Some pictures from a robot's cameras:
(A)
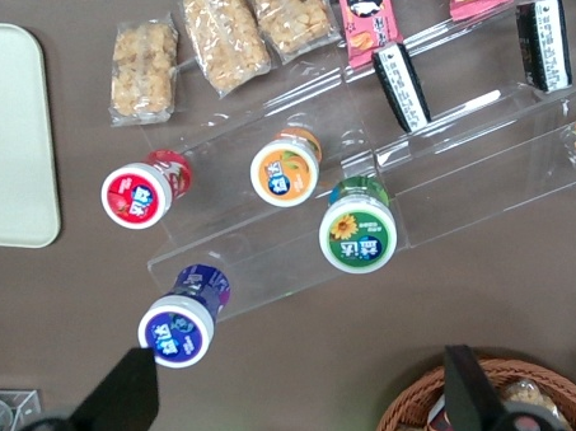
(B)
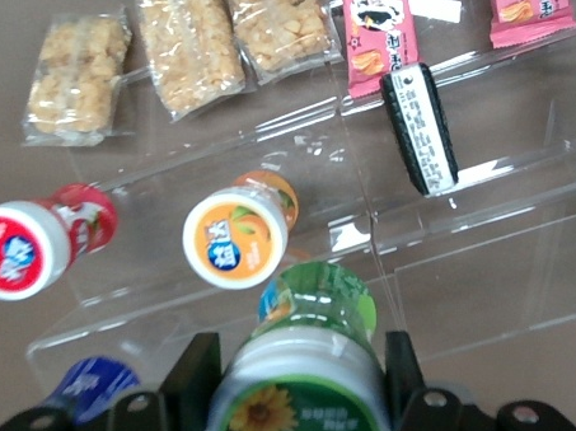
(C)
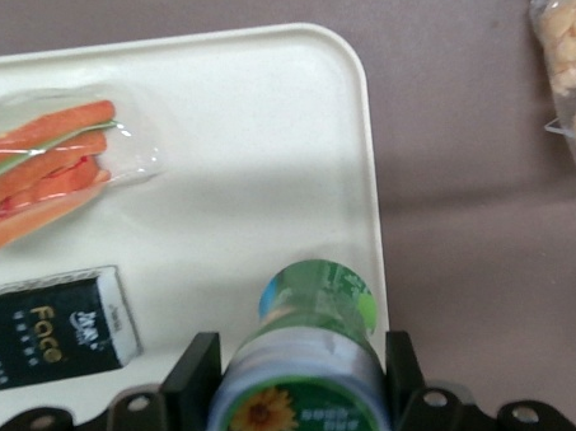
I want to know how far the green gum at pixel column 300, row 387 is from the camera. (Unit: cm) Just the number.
13.6
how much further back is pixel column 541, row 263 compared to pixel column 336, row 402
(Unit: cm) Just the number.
13.9
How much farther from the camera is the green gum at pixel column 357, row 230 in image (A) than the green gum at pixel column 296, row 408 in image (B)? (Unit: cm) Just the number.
20.7
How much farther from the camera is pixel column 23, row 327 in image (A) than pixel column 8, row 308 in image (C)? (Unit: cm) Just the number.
42.3
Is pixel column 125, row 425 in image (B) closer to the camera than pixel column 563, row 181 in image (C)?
yes
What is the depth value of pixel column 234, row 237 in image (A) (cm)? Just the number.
49.9
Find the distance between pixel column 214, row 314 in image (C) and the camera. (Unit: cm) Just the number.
29.7
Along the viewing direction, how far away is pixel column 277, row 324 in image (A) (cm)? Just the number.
64.2
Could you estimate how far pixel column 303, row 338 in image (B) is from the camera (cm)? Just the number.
14.6
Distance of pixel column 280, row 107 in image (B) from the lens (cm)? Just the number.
41.2
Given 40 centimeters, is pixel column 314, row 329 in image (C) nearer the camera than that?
yes
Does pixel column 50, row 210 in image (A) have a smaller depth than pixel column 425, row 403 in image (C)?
no
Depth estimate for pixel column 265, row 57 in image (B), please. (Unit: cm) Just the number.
35.6
